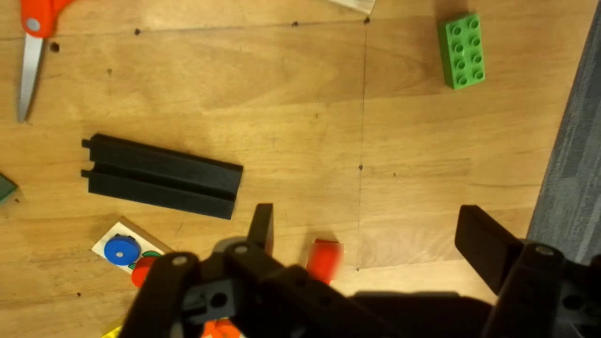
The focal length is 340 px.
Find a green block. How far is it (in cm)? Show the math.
Location: (460, 35)
Endpoints: (457, 19), (467, 86)
Size in the image = sqrt((467 - 457)^2 + (86 - 19)^2) = 68 px
Actual size ≈ 6.3 cm
Distance = focal length * actual size / size in the image = 340 * 6.3 / 68 = 31.5 cm
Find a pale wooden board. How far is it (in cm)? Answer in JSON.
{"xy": [124, 228], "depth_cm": 39.0}
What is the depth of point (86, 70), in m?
0.32
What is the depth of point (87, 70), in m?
0.32
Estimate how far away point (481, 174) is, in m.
0.41
